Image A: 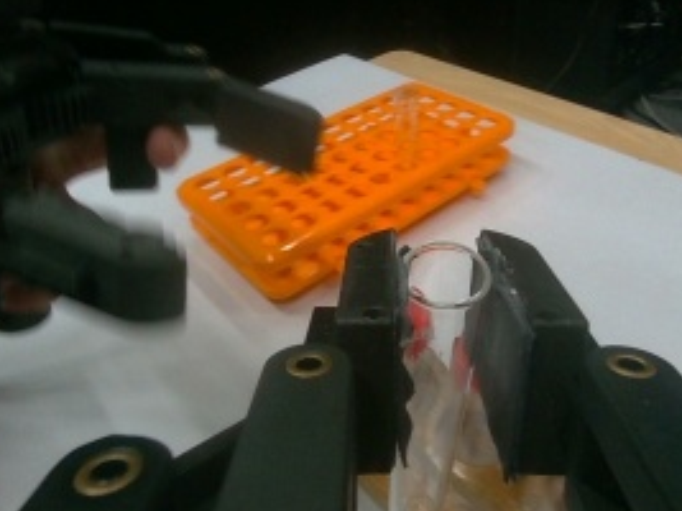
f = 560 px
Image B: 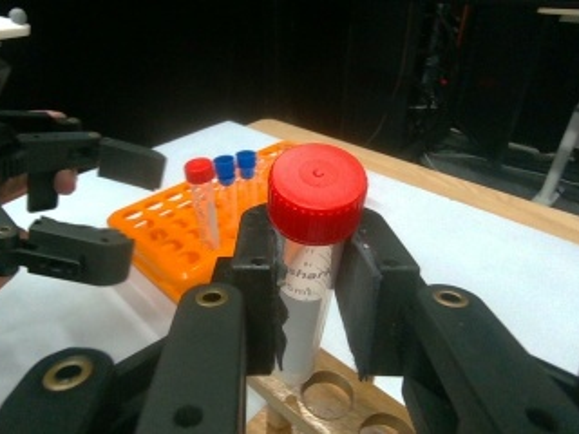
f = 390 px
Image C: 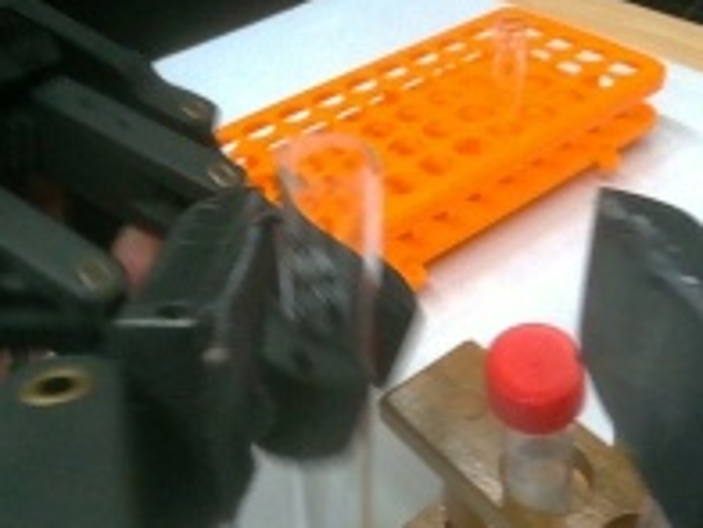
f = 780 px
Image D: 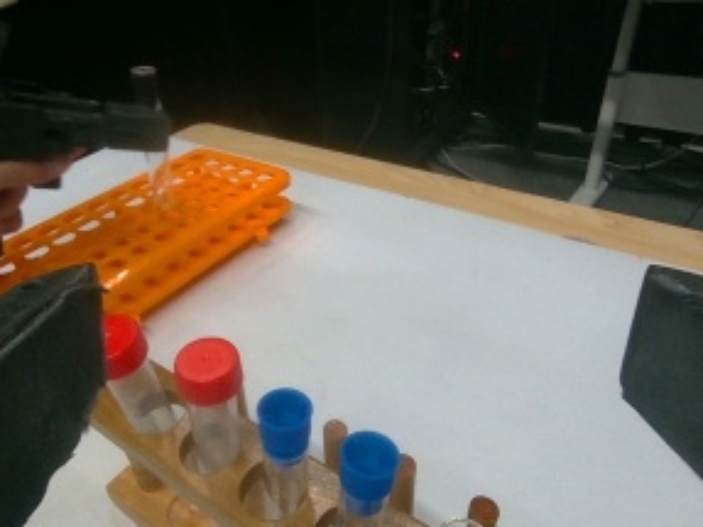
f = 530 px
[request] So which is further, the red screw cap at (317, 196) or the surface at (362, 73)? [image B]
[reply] surface at (362, 73)
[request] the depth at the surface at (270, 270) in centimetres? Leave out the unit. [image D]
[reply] 42.7
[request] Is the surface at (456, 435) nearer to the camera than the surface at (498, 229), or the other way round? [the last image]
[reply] surface at (456, 435)
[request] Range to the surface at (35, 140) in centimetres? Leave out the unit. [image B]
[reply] 19.9
